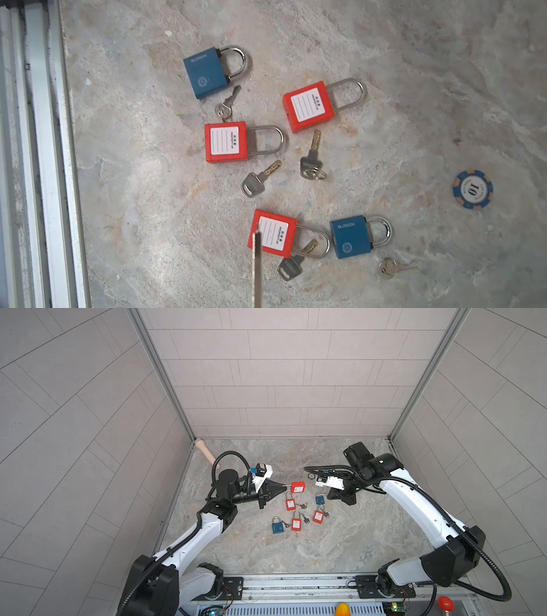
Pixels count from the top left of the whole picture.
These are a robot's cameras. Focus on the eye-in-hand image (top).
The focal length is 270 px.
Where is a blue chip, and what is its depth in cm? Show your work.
Pixel: (473, 190)
Edge pixels: (452, 189), (492, 189)
Apparent span = 492 - 452 = 40 px
Real span ≈ 4.2 cm
Depth = focal length × real span / apparent span = 270 × 4.2 / 40 = 28.4 cm
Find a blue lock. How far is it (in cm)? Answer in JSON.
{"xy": [209, 71], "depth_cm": 30.2}
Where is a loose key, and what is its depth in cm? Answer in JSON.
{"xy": [311, 158], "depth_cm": 30.3}
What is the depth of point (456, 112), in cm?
30.1
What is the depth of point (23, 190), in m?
0.317
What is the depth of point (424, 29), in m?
0.309
